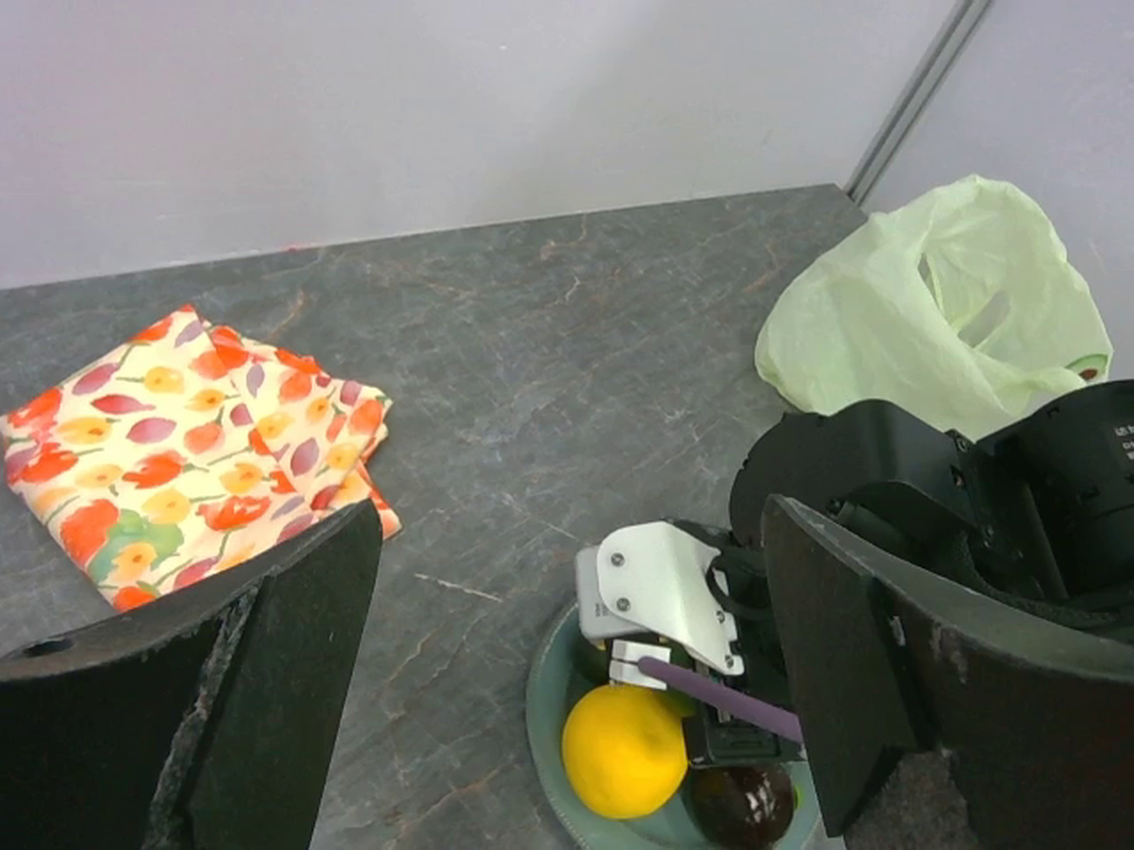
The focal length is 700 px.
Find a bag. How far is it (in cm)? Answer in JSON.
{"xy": [963, 358], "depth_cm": 52.3}
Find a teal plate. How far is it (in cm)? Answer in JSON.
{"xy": [557, 686], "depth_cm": 47.9}
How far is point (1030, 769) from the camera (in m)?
0.061
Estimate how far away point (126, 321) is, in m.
0.595
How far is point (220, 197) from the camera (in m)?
0.618
